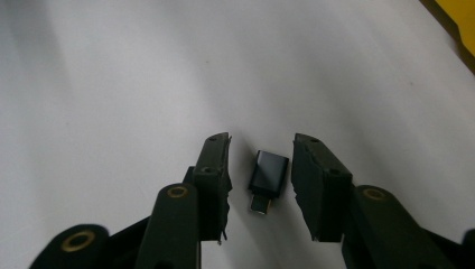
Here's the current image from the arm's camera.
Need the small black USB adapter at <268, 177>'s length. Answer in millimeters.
Around 27 mm
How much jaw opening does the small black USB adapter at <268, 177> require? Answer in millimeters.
Around 13 mm
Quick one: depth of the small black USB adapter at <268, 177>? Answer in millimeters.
Around 107 mm
